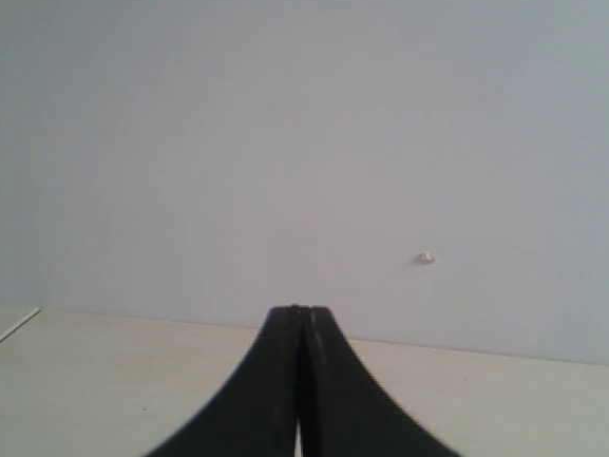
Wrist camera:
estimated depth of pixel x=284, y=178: 62.3 centimeters
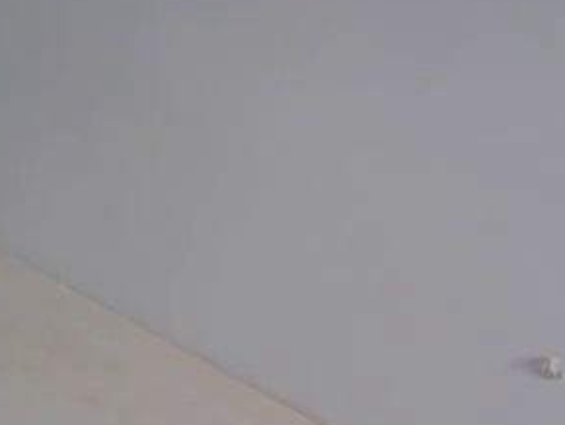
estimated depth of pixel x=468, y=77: 58.7 centimeters
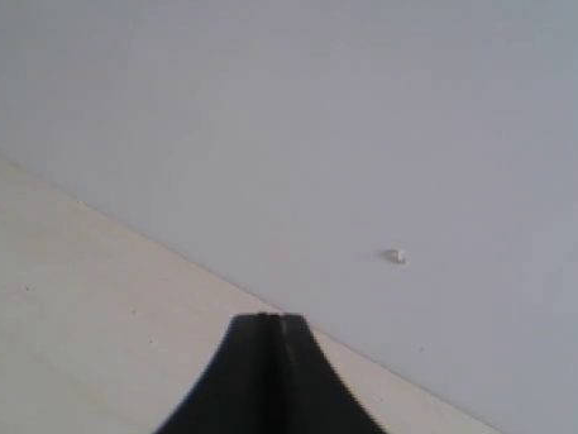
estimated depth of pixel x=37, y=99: 64.4 centimeters
